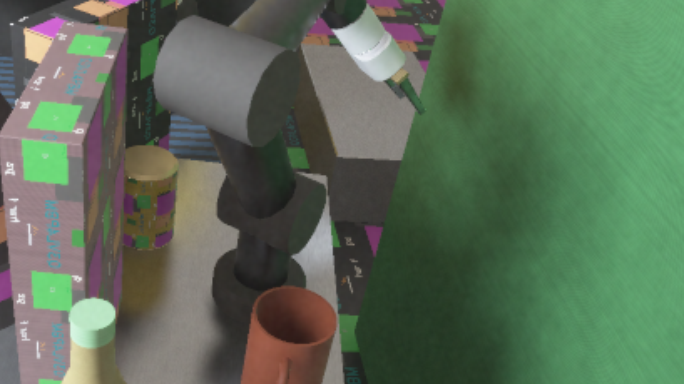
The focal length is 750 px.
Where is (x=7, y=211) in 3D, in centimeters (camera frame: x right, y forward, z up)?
(-23.6, 50.7, -1.3)

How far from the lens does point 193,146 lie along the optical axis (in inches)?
43.62

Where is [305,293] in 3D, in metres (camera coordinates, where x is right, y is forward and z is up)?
(-0.036, 0.730, -0.098)

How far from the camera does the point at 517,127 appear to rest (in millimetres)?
1079

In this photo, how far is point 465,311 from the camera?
1.21 m

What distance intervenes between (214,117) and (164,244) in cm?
37.1

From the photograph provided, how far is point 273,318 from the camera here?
0.74 metres

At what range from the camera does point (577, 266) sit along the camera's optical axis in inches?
36.22

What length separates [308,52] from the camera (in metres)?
2.54

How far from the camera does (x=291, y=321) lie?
0.75 metres

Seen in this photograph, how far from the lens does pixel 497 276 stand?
111.2 cm

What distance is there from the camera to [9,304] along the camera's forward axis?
29.03 inches

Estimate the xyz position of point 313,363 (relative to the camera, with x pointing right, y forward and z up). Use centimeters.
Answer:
(-2.7, 68.7, -15.6)
